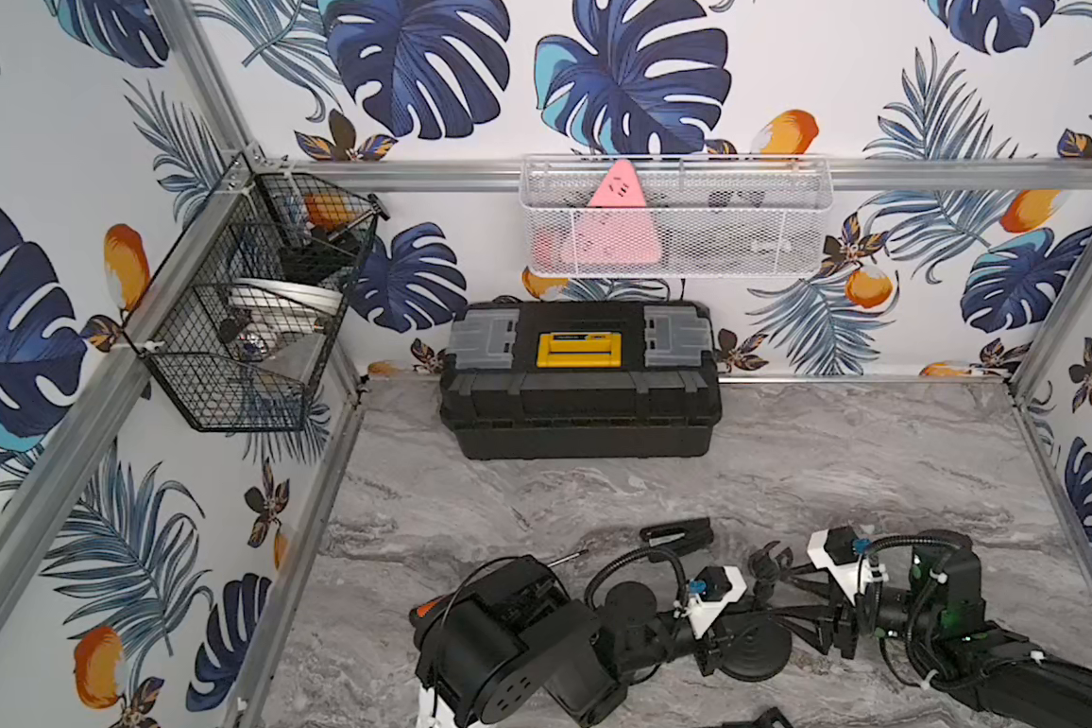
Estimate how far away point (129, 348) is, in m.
0.701
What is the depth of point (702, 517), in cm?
105.4
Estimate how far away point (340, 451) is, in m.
1.191
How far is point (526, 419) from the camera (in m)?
1.028
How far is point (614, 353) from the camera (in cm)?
102.5
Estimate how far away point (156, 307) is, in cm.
75.8
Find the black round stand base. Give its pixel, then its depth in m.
(752, 650), 0.918 m
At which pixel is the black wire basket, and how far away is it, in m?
(236, 333), 0.853 m
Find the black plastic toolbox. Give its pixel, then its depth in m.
(522, 379), 0.993 m
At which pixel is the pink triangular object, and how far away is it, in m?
(615, 222), 0.938 m
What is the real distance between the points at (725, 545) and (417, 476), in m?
0.496
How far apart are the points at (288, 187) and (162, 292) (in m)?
0.253
